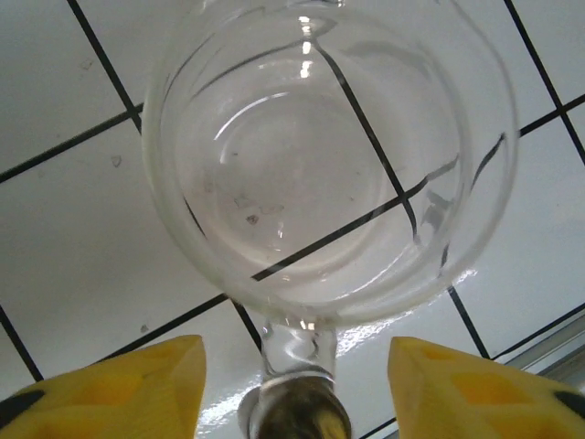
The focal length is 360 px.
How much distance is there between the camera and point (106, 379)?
2.79 inches

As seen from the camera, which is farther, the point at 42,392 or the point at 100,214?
the point at 100,214

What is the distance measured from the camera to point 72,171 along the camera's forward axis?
0.566 feet

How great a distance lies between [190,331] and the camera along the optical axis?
178 mm

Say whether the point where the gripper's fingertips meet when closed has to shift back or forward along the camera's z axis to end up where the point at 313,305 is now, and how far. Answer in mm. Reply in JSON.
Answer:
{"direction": "forward", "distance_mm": 88}

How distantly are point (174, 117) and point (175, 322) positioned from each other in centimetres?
10.0

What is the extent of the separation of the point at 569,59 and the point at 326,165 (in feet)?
0.472

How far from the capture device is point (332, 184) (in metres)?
0.183

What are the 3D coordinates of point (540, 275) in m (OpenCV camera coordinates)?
(0.134, 0.029, 0.192)

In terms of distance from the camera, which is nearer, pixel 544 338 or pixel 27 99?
pixel 27 99

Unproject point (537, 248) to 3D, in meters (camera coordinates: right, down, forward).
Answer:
(0.132, 0.014, 0.191)

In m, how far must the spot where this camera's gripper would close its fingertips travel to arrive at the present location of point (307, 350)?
0.084

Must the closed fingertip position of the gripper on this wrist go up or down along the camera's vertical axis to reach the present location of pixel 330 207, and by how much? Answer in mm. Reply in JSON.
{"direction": "up", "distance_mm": 41}

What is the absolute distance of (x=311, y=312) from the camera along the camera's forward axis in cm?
18.1

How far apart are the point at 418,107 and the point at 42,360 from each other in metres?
0.224

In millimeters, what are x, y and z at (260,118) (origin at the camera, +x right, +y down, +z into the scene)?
(-15, -51, 180)

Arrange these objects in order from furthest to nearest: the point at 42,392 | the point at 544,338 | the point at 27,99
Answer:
the point at 544,338 → the point at 27,99 → the point at 42,392

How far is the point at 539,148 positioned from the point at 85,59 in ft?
0.773

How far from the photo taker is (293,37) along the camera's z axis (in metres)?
0.180

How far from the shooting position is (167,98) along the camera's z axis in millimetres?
176

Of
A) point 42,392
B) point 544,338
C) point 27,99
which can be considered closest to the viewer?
point 42,392

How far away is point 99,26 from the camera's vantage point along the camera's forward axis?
0.566 feet

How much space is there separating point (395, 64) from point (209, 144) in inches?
4.06

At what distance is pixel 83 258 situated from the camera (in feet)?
0.568

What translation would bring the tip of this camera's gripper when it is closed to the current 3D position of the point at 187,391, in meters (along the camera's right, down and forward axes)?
(-0.024, 0.004, -0.013)

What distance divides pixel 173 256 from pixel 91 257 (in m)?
0.039
